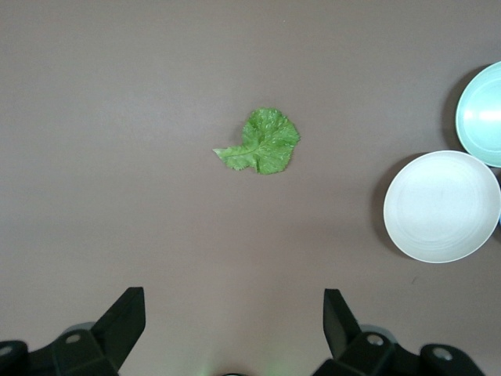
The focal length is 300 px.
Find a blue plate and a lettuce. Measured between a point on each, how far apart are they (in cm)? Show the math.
Blue plate: at (479, 106), depth ≈ 57.7 cm
Lettuce: at (270, 137), depth ≈ 60.2 cm
Gap across the image ≈ 40.4 cm
Depth gap = 60.2 - 57.7 = 2.5 cm
Straight-line distance = √(gap across the image² + depth gap²) = √(40.4² + 2.5²) = 40.5 cm
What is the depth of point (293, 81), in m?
0.594
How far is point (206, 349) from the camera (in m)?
0.689
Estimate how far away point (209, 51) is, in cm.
59.3
